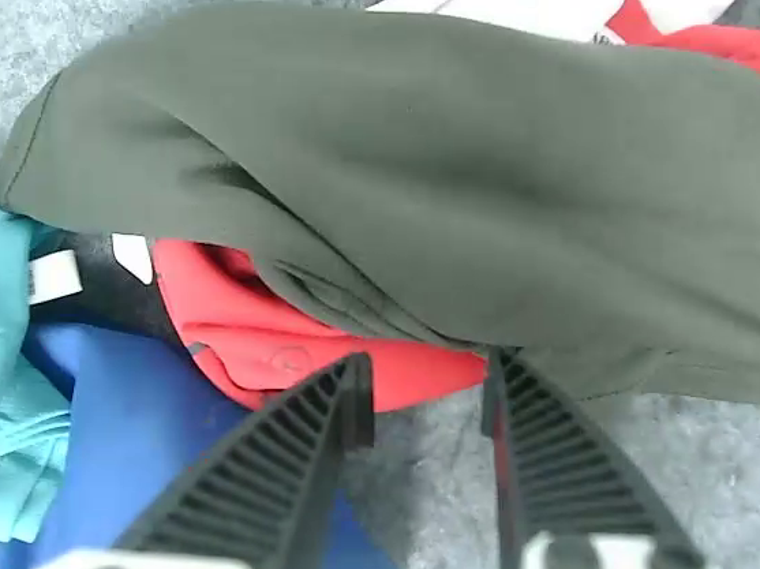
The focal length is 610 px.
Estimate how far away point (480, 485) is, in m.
0.215
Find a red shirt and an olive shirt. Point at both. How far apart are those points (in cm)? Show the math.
Red shirt: at (298, 339), depth ≈ 14.8 cm
Olive shirt: at (487, 202), depth ≈ 14.3 cm
Gap across the image ≈ 5.5 cm
Depth gap = 14.8 − 14.3 = 0.5 cm
Distance = √(gap across the image² + depth gap²) = √(5.5² + 0.5²) = 5.5 cm
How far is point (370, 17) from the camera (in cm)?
14.0
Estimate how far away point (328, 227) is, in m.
0.139
